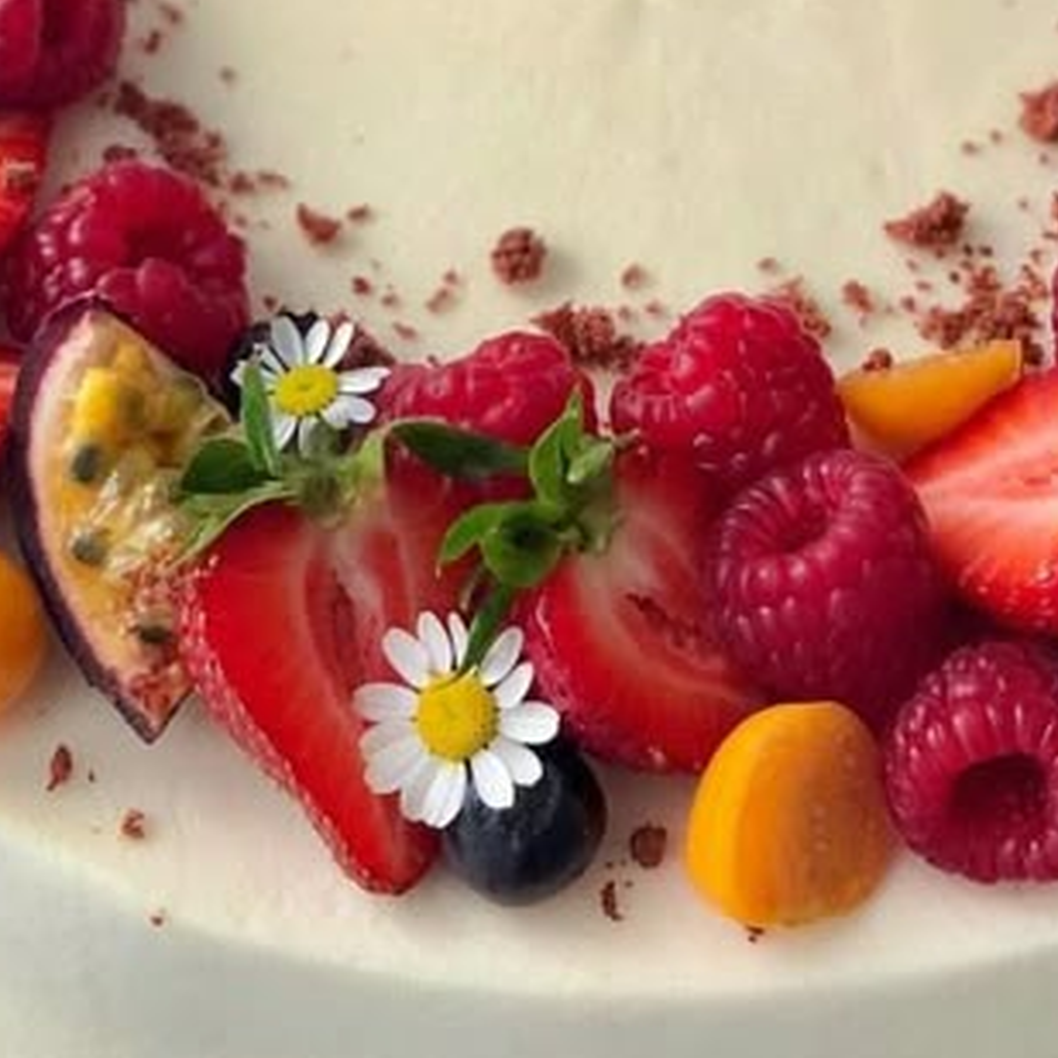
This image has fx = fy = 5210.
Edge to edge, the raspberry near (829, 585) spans 0.022 m.
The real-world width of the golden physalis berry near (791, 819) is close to 0.020 m.
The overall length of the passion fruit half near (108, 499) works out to 0.043 m.
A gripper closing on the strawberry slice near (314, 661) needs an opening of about 0.026 m.
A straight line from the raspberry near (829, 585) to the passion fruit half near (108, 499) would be 0.070 m long.
